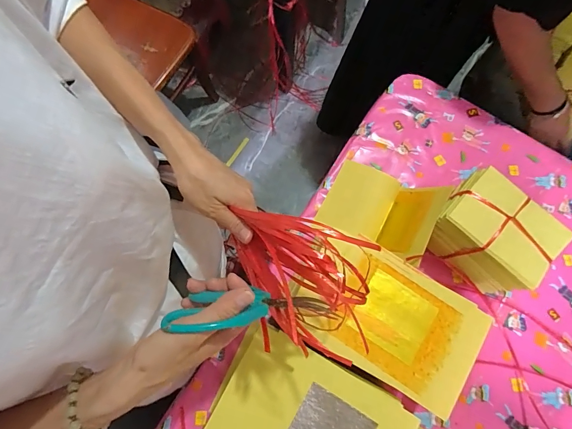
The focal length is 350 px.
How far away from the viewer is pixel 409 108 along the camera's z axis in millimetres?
697

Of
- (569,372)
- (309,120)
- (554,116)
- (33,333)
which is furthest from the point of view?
(309,120)

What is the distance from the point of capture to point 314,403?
0.481m

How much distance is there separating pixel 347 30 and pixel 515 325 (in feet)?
4.844

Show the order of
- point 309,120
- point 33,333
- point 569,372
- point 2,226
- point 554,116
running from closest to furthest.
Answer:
point 2,226 → point 33,333 → point 569,372 → point 554,116 → point 309,120

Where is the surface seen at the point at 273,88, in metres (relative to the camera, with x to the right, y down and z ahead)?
(-0.056, -0.555, 1.519)

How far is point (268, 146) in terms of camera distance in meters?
1.487

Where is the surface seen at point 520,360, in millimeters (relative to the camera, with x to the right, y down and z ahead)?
(406, 253, 594)

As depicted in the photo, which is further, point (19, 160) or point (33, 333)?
point (33, 333)

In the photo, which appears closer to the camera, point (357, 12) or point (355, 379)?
point (355, 379)

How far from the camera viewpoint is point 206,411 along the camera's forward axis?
22.14 inches

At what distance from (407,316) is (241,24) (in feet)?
4.991

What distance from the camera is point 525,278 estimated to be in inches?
19.50

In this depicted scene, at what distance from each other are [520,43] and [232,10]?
4.331ft

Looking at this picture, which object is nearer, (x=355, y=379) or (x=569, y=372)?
(x=355, y=379)

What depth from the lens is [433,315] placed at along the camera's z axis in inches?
19.16

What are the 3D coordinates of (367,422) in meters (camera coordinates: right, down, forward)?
(0.111, 0.284, 0.474)

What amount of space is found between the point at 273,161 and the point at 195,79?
0.485 meters

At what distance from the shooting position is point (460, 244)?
54.5 centimetres

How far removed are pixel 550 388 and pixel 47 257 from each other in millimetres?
748

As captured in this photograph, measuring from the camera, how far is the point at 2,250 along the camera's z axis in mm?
182

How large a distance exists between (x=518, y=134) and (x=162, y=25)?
1.064 metres

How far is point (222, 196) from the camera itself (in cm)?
36.7
